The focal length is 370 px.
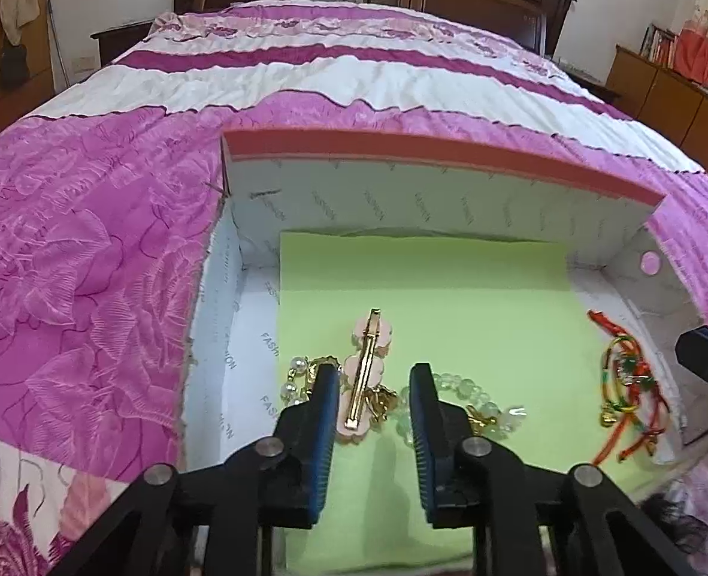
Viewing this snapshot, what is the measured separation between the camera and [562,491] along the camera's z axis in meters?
0.058

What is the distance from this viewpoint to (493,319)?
199 millimetres

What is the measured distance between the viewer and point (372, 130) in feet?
0.497

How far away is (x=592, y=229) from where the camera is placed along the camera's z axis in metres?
0.208

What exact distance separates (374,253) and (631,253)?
7.60 inches

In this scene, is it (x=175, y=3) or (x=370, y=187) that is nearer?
(x=370, y=187)

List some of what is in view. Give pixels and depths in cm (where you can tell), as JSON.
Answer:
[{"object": "pale green bead bracelet", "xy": [467, 397]}, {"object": "green paper liner", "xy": [437, 289], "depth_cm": 21.0}, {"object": "shallow white box", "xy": [437, 187], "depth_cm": 17.9}]

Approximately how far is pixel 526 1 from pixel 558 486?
214.2 cm

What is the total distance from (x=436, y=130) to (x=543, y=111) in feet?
1.186

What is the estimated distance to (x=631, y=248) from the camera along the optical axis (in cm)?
21.4

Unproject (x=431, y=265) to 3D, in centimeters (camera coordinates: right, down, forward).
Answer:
(4.5, -1.3, 20.9)

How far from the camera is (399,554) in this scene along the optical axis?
0.114m

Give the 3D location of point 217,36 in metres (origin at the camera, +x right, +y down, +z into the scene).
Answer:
(-0.388, -0.693, 0.797)

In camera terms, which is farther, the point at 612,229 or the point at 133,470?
the point at 612,229

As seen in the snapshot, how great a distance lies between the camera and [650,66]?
4.132 ft

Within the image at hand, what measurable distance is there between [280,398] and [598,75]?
2.522 meters

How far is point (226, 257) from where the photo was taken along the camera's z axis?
16.9 centimetres

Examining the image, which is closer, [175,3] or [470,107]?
[470,107]
